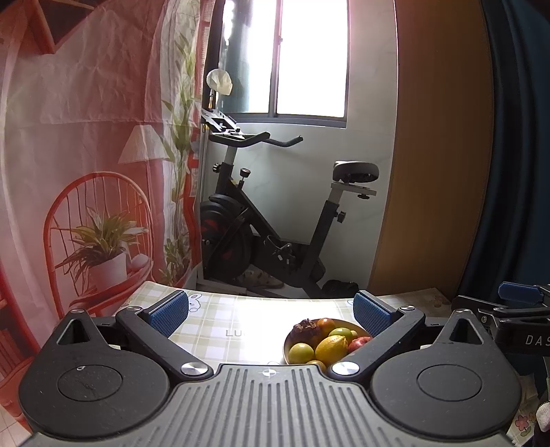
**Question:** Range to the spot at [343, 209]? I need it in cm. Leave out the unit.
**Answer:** 142.2

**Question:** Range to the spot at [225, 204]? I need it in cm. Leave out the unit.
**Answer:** 134.3

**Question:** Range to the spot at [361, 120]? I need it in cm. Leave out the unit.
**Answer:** 121.6

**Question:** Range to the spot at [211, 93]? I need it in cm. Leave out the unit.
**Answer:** 156.4

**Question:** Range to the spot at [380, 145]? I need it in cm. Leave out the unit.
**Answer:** 122.4

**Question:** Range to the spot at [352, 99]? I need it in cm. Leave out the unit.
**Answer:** 121.5

